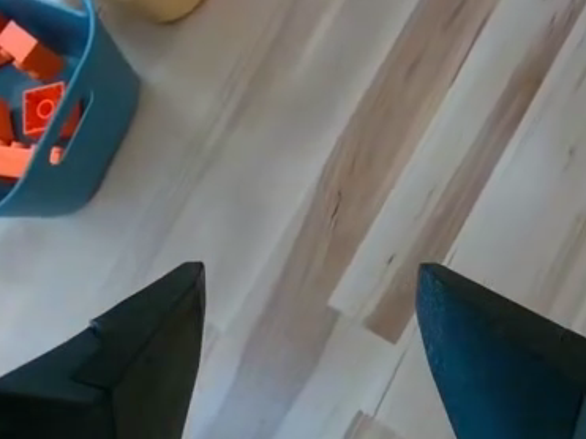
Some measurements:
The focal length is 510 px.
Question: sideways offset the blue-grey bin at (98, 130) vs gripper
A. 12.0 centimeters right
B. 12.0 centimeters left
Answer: B

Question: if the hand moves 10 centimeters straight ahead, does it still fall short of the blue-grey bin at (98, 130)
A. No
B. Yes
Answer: B

